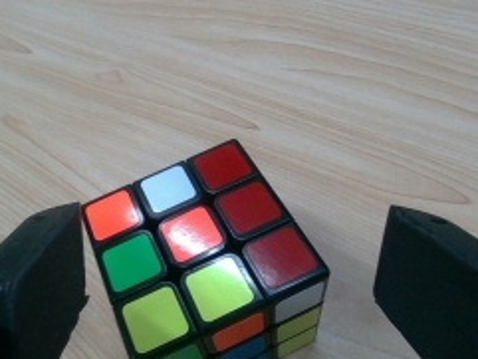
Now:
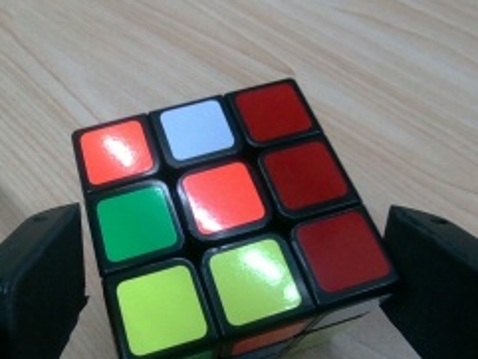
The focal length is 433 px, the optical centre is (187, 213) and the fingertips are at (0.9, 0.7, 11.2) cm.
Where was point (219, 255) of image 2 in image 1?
[192, 275]
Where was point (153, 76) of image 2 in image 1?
[145, 151]
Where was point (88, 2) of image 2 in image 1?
[85, 102]
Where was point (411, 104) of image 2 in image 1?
[359, 134]
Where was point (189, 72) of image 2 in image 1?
[173, 142]
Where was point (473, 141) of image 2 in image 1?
[415, 156]
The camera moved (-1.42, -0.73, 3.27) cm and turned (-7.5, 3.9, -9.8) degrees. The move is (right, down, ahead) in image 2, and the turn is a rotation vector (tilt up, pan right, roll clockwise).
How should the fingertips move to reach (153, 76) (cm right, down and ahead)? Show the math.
In image 1: (145, 151)
Lens distortion: small
With the camera's turn undone = (145, 151) rotated by (7.5, -3.9, 9.8) degrees = (130, 82)
Disparity in x = 130 - 153 = -23 px
Pixels from centre = 130 - 187 = -57 px
Depth = (focal length * move right - pixels from centre * move ahead) / disparity = (433 * (-1.42) - (-57) * 3.27) / (-23) = (-614.86 - (-186.39)) / (-23) = -428.47 / (-23) = 18.6 cm
Right of the camera = (x - centre x) * depth / focal length = (153 - 187) * 18.6 / 433 = -1.5 cm
Down from the camera = (y - centre y) * depth / focal length = (76 - 213) * 18.6 / 433 = -5.9 cm
From the fingertips = (right, down, depth) - fingertips = (-1.5, -5.9, 18.6) - (0.9, 0.7, 11.2) = (-2.4, -6.6, 7.4) cm
Is that point where the fingertips would close? no
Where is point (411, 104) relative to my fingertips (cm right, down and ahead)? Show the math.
In image 1: (359, 134)
Lens distortion: small
With the camera's turn undone = (359, 134) rotated by (7.5, -3.9, 9.8) degrees = (346, 105)
Disparity in x = 346 - 411 = -65 px
Pixels from centre = 346 - 187 = 159 px
Depth = (focal length * move right - pixels from centre * move ahead) / disparity = (433 * (-1.42) - 159 * 3.27) / (-65) = (-614.86 - 519.93) / (-65) = -1134.79 / (-65) = 17.5 cm
Right of the camera = (x - centre x) * depth / focal length = (411 - 187) * 17.5 / 433 = 9.1 cm
Down from the camera = (y - centre y) * depth / focal length = (104 - 213) * 17.5 / 433 = -4.4 cm
From the fingertips = (right, down, depth) - fingertips = (9.1, -4.4, 17.5) - (0.9, 0.7, 11.2) = (8.2, -5.1, 6.3) cm
Is that point where the fingertips would close? no
